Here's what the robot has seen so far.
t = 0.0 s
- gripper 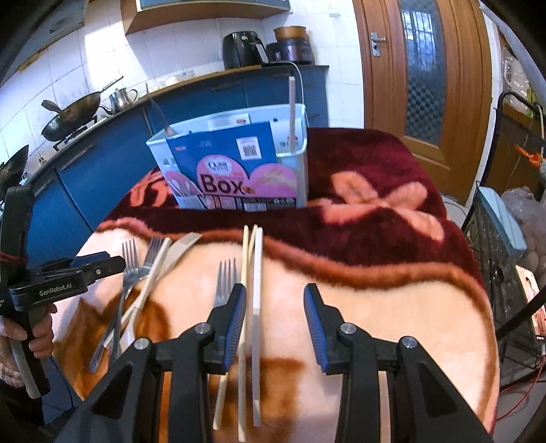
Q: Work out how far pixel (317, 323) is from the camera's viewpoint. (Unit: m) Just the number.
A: 0.086
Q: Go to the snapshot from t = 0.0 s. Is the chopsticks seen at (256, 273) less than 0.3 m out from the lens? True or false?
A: True
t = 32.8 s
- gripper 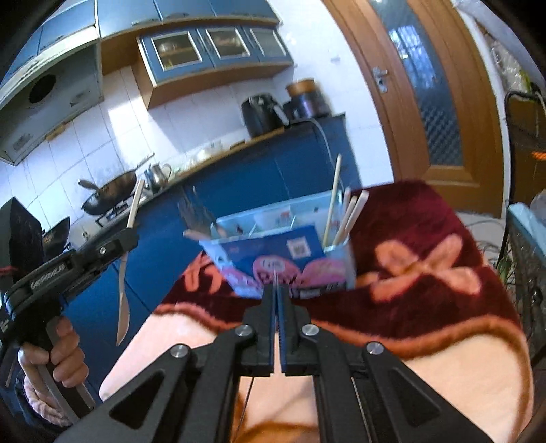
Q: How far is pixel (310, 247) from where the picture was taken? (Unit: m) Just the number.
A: 0.216
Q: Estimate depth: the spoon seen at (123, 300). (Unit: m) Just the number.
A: 0.149
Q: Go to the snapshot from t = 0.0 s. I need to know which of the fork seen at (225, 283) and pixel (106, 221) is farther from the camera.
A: pixel (106, 221)
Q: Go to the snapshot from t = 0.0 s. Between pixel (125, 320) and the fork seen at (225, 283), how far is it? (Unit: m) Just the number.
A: 0.114
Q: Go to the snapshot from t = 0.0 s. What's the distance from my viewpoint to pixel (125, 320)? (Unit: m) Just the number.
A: 0.156
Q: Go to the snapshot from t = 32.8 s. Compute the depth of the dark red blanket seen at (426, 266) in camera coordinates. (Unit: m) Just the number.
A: 0.229
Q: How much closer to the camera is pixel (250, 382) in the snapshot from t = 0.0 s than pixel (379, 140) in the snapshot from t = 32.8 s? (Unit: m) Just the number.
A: 1.109
